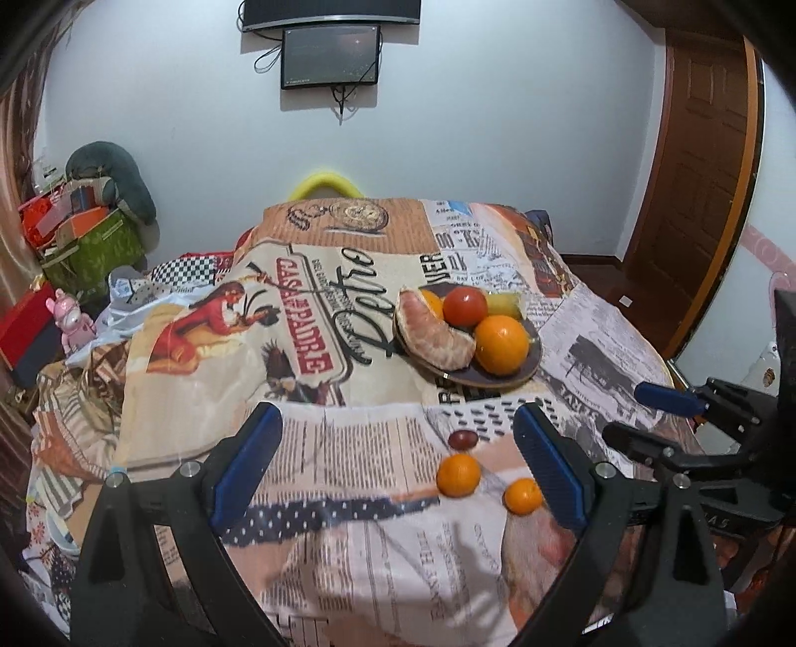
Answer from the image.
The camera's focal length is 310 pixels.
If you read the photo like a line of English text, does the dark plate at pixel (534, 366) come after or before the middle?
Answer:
after
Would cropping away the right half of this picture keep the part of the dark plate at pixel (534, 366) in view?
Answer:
no
